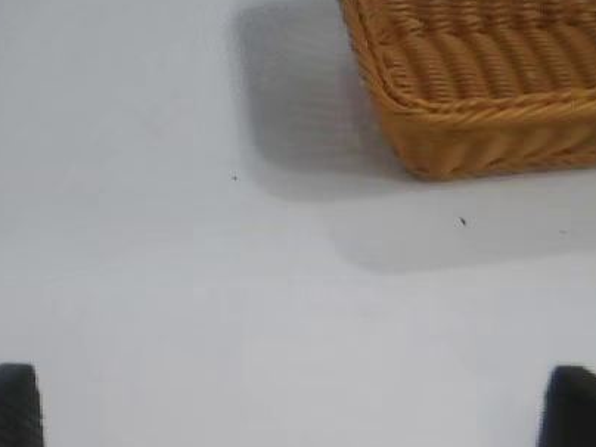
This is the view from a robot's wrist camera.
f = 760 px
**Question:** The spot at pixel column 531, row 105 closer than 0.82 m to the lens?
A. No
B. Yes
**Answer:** B

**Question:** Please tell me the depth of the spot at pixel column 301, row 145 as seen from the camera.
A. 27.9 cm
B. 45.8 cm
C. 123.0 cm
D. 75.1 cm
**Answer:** B

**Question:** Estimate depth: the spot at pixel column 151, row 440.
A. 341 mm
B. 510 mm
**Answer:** A

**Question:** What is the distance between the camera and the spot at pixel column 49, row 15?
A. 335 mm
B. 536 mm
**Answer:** B

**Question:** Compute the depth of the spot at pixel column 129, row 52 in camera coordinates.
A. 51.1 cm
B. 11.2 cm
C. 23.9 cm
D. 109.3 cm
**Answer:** A

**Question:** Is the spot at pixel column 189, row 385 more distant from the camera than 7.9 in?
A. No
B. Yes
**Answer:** B

